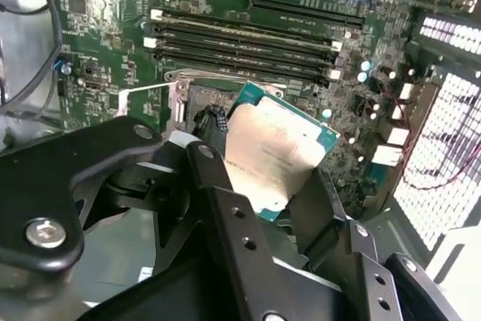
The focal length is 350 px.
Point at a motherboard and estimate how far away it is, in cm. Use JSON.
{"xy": [164, 45], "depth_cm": 28.4}
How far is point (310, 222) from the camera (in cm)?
14.5
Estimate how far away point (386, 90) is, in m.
0.30
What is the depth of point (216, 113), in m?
0.14
